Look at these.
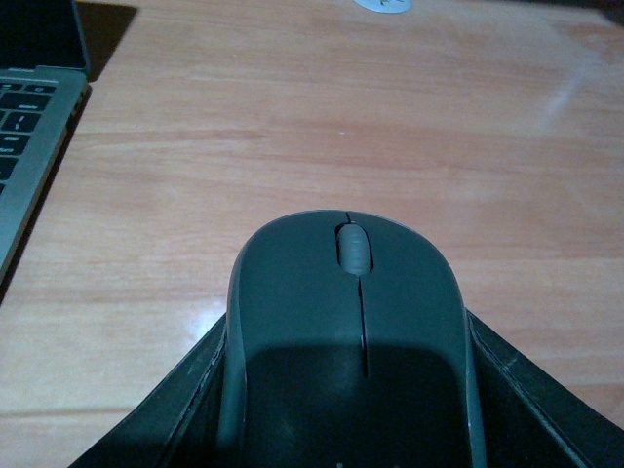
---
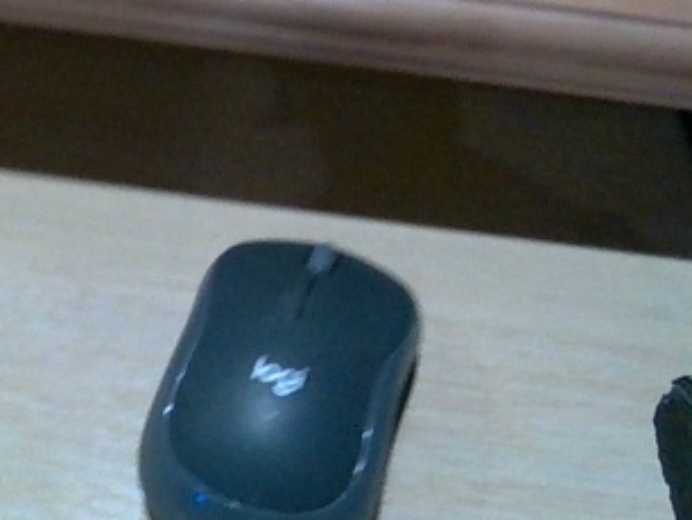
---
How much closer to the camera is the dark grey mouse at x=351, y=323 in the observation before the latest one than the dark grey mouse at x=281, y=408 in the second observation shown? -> 124 millimeters
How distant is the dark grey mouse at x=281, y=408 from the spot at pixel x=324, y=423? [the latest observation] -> Around 10 millimeters
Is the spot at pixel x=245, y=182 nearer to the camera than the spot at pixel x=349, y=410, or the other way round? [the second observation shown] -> The spot at pixel x=349, y=410
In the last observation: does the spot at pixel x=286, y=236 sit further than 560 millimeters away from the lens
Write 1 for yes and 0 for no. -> 0
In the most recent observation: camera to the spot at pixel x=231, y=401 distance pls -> Around 201 millimeters
